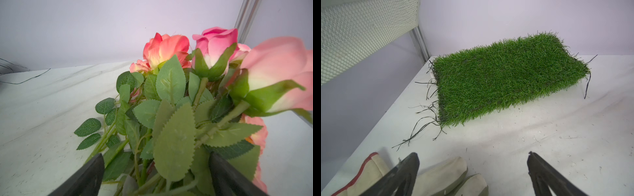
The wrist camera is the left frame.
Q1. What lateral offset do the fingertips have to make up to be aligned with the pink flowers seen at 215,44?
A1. Approximately 0.064 m right.

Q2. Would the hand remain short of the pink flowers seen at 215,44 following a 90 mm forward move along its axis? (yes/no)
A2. No

